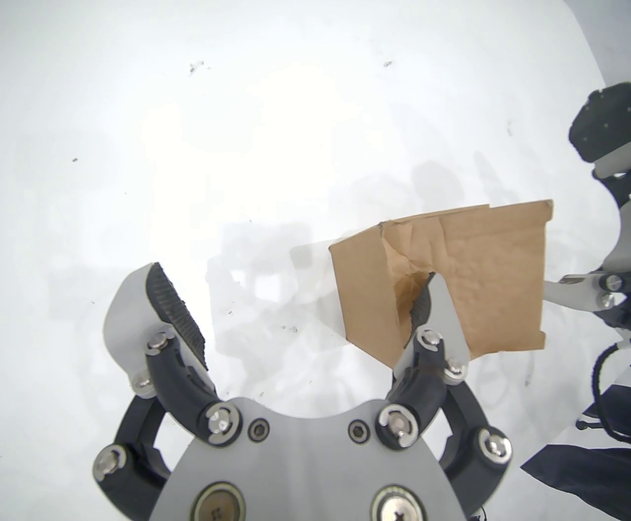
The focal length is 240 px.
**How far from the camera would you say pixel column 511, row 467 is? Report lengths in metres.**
0.236 m

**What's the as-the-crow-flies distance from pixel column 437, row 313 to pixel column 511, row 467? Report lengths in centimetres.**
30.3 cm

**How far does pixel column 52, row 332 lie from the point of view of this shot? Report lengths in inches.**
5.8 in

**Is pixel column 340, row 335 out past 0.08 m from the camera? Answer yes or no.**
Yes

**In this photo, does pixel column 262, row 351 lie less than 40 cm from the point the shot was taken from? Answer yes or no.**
Yes

